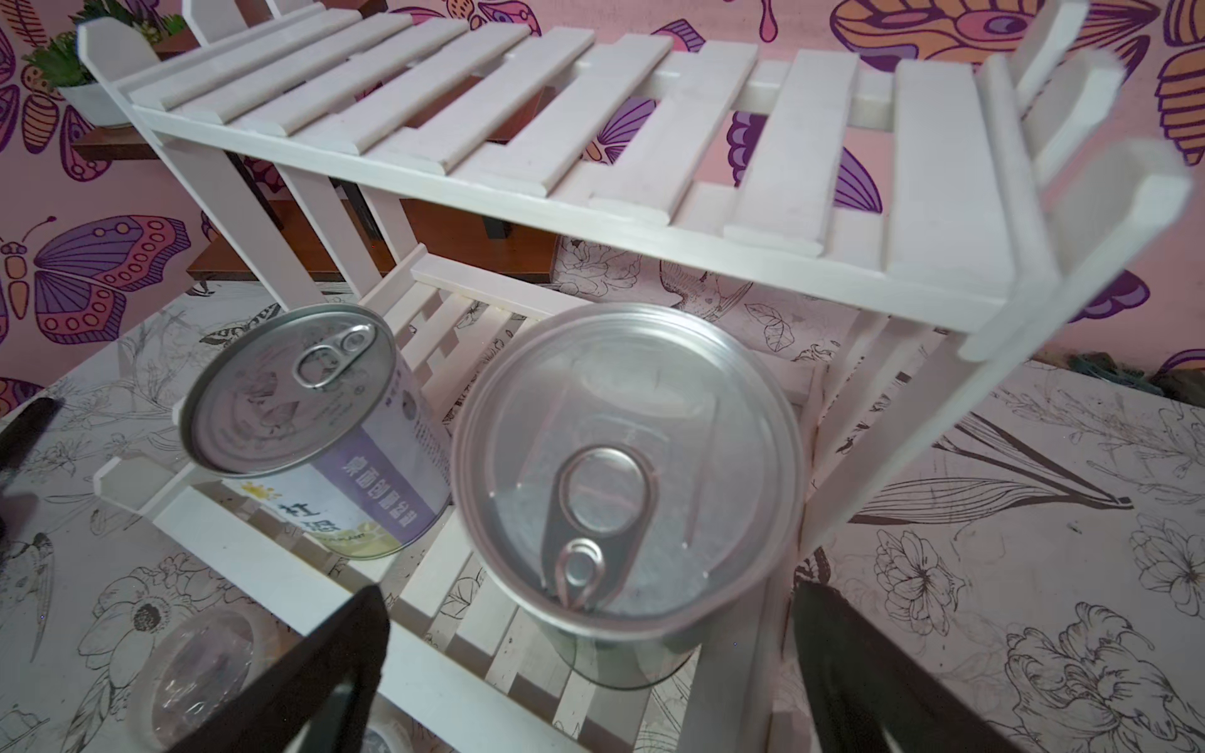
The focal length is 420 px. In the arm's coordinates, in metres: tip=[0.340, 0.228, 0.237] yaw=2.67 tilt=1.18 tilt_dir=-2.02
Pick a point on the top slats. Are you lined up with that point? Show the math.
Top slats: pixel (587, 130)
Spot straight below the gripper: (594, 611)
Offset right in the image ≈ 0.000 m
Offset up in the image ≈ 0.099 m
Image right, in the arm's axes = (cos(yaw), sin(yaw)) = (cos(2.67), sin(2.67)) = (-0.891, 0.454)
Image up, in the arm's axes = (-sin(yaw), cos(yaw)) = (-0.454, -0.891)
Move = offset right × image right + offset up × image up = 0.000 × (-0.891, 0.454) + 0.099 × (-0.454, -0.891) = (-0.045, -0.088) m
Target = tip + move = (0.340, 0.228) + (-0.045, -0.088) = (0.295, 0.140) m
Length of the move = √((-0.045)² + (-0.088)²) = 0.099 m
Lined up (within 0.02 m)? 0.099 ≥ 0.02, so no
